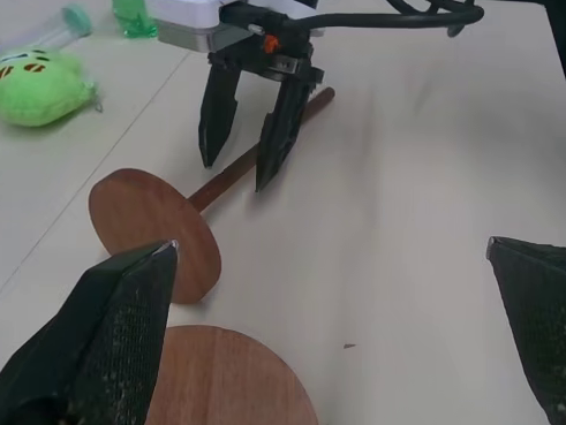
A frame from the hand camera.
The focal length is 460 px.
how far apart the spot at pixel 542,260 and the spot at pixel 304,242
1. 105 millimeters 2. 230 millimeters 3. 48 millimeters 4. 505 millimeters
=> 2.
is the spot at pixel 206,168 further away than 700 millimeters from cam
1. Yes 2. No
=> 2.
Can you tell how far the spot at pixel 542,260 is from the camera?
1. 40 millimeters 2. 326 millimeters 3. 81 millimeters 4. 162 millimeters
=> 3.
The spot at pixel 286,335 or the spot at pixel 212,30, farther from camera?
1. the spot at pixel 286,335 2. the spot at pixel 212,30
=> 1.
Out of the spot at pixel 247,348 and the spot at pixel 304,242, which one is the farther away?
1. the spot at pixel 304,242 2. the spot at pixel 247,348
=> 1.
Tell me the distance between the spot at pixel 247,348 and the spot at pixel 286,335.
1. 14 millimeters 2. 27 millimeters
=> 2.
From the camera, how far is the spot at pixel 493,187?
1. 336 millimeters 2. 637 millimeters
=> 1.
